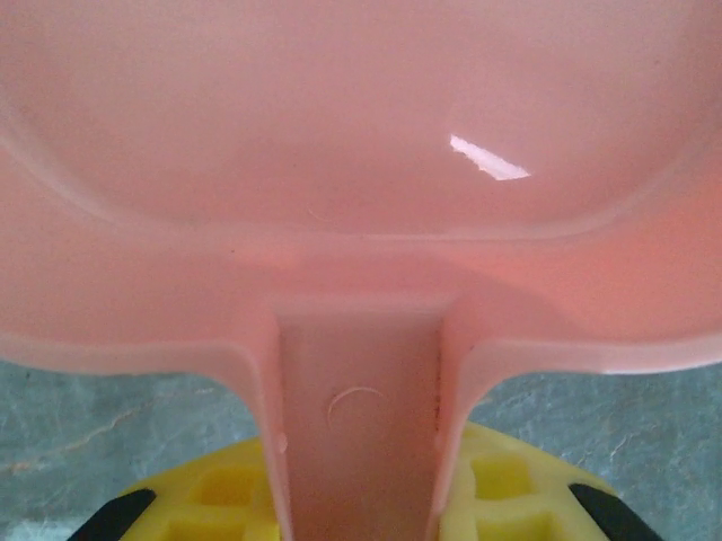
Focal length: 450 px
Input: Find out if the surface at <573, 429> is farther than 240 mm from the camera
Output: yep
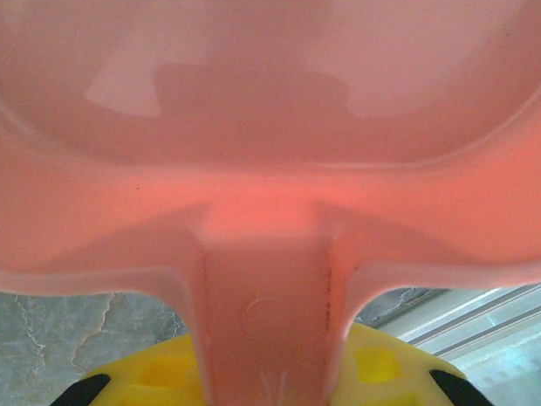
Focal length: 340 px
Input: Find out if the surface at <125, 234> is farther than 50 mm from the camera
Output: yep
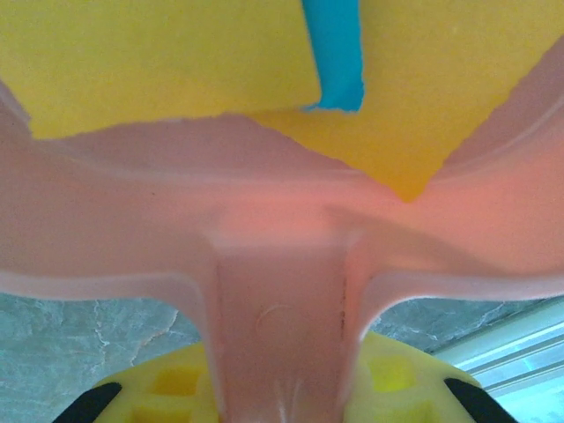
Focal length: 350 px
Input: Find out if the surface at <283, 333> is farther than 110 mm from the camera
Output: nope
